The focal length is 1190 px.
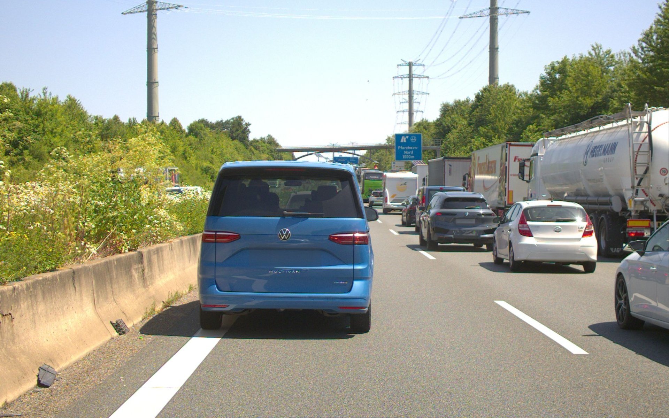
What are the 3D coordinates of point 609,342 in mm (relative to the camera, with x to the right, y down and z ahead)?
(2919, 1447, 12577)

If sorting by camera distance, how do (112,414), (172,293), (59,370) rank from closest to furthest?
1. (112,414)
2. (59,370)
3. (172,293)

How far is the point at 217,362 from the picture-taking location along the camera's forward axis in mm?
10736

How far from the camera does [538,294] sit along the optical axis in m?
19.0

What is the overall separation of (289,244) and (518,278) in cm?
1085

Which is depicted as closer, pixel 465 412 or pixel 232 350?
pixel 465 412

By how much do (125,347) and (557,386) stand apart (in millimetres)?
4291

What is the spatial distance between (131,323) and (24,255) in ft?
8.86

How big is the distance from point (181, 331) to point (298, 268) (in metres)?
1.63

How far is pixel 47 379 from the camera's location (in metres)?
9.10

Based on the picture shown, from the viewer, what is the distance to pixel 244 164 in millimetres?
12844

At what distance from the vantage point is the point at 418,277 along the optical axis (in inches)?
875

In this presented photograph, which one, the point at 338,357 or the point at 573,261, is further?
the point at 573,261

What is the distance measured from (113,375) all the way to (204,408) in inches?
68.3

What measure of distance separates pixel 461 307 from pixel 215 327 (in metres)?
4.62

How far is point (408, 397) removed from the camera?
9.02 metres

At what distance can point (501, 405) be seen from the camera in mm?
8604

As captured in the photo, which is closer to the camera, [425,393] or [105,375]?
[425,393]

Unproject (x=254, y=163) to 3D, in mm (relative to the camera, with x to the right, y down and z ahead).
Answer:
(-856, -451, 13134)

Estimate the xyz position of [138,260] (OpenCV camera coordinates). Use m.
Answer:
(-2.31, 0.66, 14.27)

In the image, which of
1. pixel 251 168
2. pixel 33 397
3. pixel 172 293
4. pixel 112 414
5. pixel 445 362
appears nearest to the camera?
pixel 112 414

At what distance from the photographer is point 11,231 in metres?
9.55

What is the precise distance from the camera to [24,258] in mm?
9637
